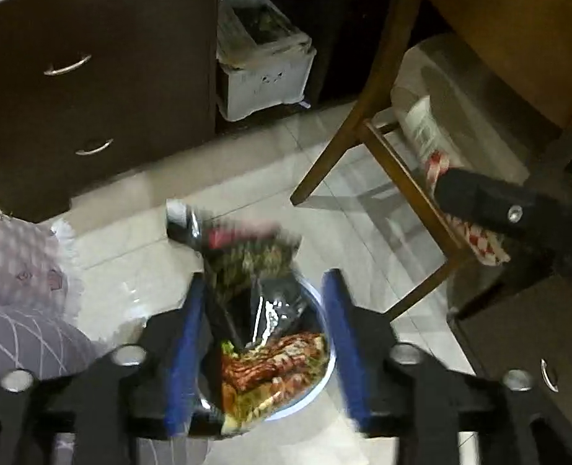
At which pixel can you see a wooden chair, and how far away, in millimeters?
(478, 83), 631 millimeters

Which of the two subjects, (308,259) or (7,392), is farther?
(308,259)

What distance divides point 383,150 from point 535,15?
407 mm

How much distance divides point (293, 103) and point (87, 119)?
0.555m

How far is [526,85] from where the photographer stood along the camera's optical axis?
0.329 metres

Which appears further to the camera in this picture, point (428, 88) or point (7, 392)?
point (428, 88)

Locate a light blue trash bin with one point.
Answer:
(298, 404)

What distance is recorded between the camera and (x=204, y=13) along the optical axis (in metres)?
0.573

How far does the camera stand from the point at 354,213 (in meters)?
0.963

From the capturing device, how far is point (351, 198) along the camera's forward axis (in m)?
0.980

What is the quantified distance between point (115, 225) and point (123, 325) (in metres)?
0.242

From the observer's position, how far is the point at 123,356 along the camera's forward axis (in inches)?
3.02

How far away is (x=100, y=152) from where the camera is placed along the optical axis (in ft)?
2.478

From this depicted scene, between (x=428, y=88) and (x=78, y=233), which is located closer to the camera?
(x=428, y=88)

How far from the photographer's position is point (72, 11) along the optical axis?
43.2 centimetres

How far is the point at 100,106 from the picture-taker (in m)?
0.641

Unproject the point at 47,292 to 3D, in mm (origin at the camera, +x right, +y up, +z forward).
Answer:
(-265, -75, 365)

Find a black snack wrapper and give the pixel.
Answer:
[255,300]

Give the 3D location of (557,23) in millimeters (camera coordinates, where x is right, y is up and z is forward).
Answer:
(258, 182, 247)

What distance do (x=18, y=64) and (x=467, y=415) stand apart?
2.213ft
